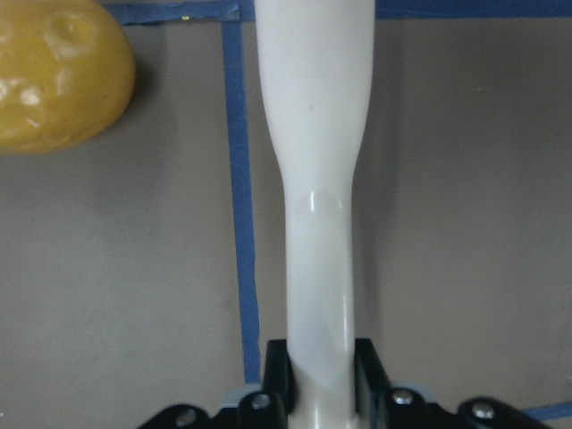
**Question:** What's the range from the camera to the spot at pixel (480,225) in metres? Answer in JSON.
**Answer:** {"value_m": 0.234}

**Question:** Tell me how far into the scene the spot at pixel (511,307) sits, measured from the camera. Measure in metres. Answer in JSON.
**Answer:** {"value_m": 0.244}

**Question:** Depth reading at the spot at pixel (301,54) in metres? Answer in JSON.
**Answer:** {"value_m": 0.136}

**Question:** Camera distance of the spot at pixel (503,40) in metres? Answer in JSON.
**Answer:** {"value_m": 0.221}

